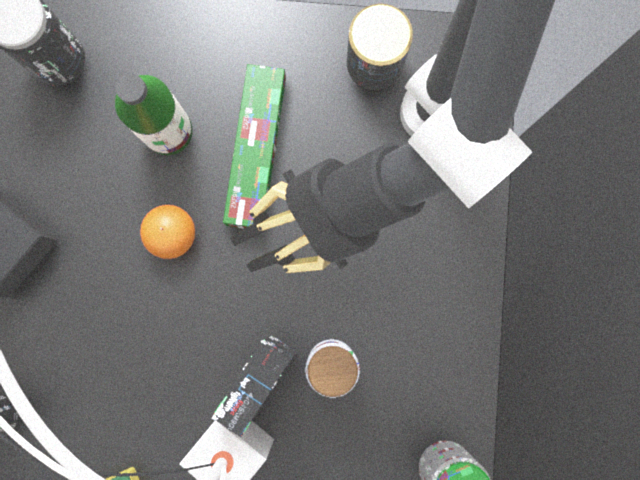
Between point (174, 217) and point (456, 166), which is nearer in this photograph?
point (456, 166)

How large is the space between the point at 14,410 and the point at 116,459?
13.8 cm

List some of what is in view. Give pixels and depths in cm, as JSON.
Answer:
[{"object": "box", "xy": [254, 143], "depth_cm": 95.5}, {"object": "can", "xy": [378, 46], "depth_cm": 89.3}]

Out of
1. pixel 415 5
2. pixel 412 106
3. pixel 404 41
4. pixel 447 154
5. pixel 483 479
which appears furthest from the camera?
pixel 415 5

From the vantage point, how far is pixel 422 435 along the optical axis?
37.81 inches

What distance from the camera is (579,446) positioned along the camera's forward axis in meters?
1.154

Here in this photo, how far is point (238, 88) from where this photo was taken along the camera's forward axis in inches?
39.43

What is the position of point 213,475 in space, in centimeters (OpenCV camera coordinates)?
(-10.7, 23.7, 77.8)

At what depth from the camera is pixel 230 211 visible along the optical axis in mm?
948

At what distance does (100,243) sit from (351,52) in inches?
15.57

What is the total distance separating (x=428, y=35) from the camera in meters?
1.007

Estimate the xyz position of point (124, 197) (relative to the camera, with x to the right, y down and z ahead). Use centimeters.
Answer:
(-25.0, -5.4, 98.9)

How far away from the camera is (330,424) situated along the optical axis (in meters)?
0.962

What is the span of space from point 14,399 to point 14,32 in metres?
0.405

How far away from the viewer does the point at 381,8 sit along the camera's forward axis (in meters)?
0.897

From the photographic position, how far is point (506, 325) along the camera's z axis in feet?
5.484

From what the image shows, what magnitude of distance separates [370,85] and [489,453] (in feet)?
1.584

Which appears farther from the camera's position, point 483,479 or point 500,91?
point 483,479
